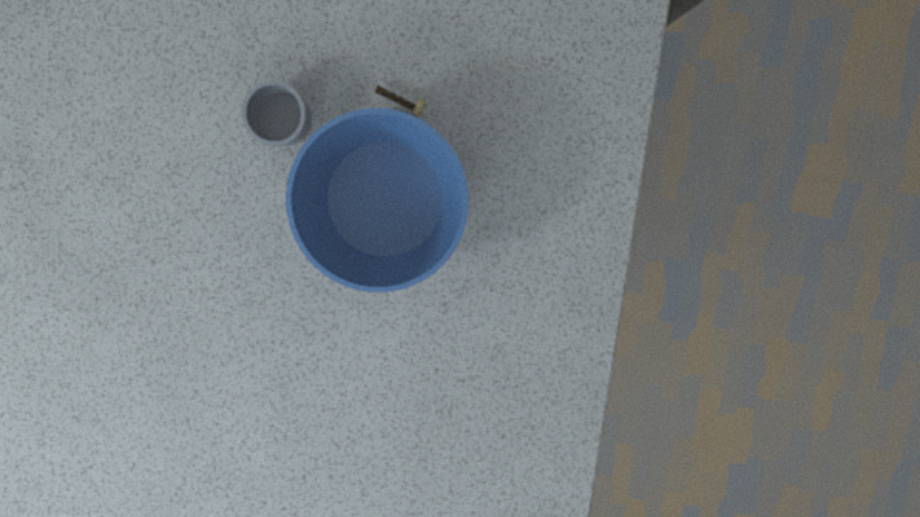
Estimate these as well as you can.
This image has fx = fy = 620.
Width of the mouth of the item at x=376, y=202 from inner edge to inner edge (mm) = 108
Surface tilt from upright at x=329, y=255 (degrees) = 13
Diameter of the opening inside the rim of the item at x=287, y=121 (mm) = 36
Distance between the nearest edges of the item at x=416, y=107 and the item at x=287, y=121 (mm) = 46
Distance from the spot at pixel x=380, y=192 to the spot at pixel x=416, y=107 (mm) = 64
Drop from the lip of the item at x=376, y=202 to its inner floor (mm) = 52
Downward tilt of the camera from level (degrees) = 83
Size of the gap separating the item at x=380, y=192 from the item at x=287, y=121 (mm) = 15
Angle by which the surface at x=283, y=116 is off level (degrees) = 0
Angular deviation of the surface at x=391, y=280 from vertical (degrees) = 11
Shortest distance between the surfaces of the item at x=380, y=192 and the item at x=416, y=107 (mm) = 11
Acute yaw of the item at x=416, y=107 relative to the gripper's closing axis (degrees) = 25
